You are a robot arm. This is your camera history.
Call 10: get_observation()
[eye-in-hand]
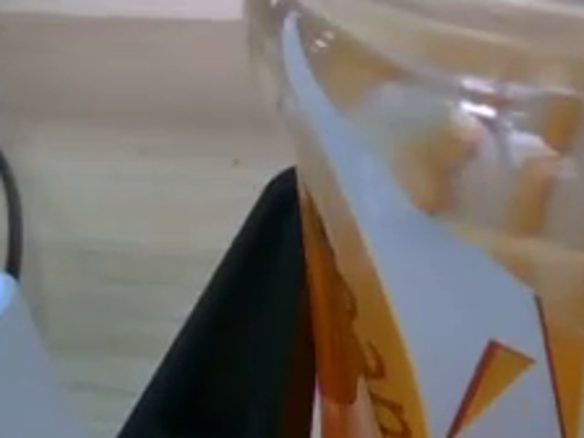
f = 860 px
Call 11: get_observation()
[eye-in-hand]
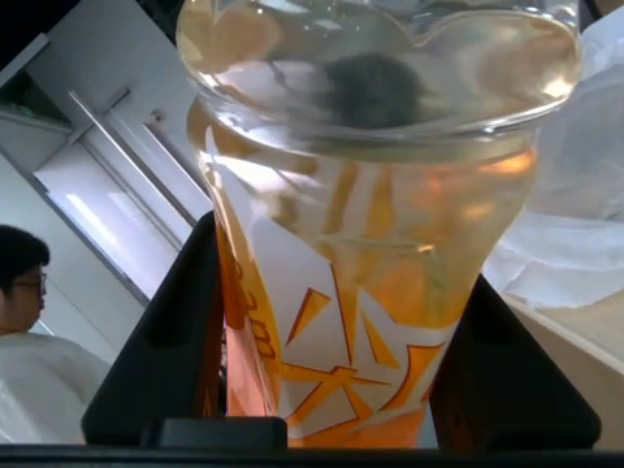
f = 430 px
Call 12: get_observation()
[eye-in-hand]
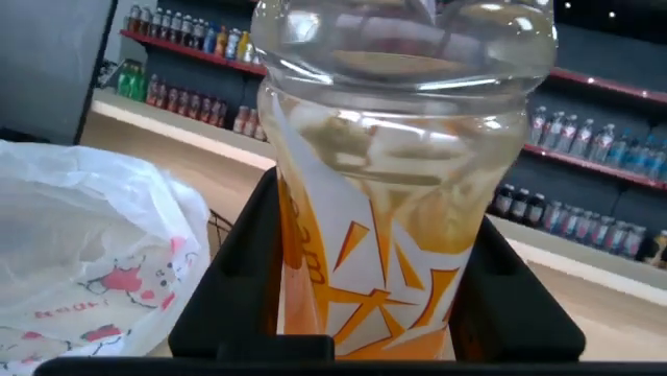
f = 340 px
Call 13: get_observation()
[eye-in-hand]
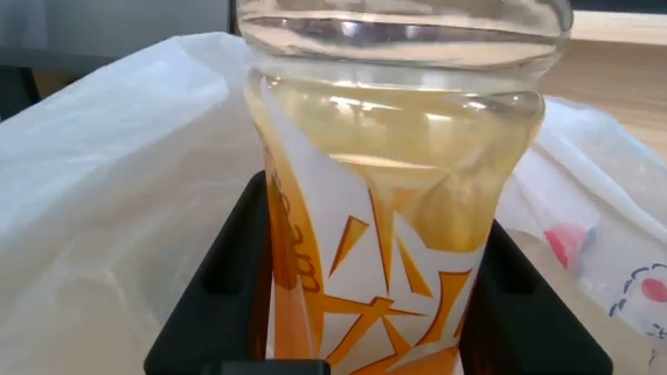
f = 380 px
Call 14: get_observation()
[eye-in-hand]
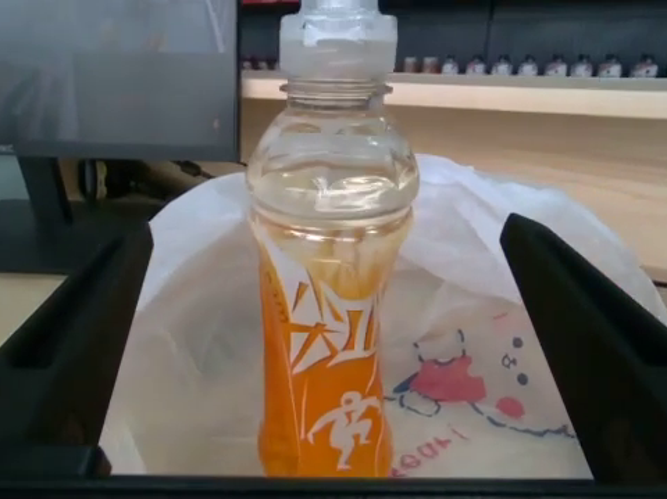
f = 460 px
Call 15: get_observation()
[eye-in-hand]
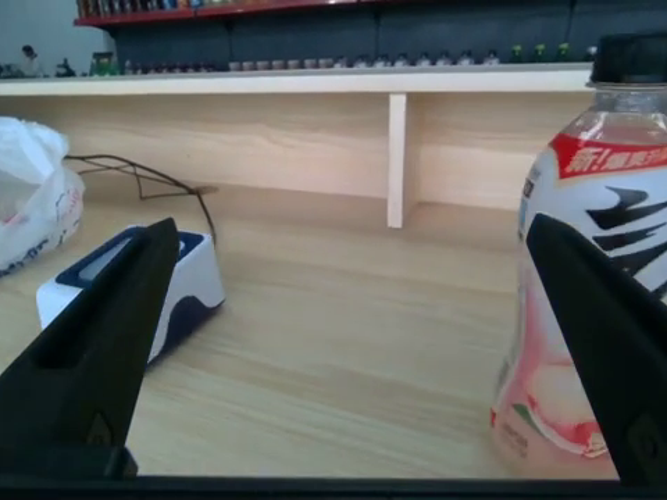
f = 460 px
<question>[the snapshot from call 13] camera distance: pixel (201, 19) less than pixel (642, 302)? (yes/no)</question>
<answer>No.</answer>
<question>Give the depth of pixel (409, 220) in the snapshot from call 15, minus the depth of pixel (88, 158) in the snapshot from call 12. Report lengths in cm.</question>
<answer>12.5 centimetres.</answer>
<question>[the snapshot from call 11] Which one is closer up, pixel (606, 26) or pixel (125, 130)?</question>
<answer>Pixel (606, 26).</answer>
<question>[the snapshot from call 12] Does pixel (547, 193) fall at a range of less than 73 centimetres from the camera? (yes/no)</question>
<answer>No.</answer>
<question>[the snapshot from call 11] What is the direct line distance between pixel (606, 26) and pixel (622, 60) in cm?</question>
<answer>3.8 centimetres.</answer>
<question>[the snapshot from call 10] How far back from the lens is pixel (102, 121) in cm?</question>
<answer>40.1 centimetres.</answer>
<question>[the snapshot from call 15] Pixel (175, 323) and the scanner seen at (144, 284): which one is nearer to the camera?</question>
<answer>The scanner seen at (144, 284).</answer>
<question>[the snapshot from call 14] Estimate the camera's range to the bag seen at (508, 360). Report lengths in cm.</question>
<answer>29.9 centimetres.</answer>
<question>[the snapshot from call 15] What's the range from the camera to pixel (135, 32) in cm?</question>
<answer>188.0 centimetres.</answer>
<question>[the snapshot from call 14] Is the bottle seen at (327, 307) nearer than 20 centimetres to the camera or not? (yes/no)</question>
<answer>Yes.</answer>
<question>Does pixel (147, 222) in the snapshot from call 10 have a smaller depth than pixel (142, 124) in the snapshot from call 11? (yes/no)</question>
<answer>Yes.</answer>
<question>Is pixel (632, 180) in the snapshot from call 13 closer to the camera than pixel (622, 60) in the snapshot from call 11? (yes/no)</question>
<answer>Yes.</answer>
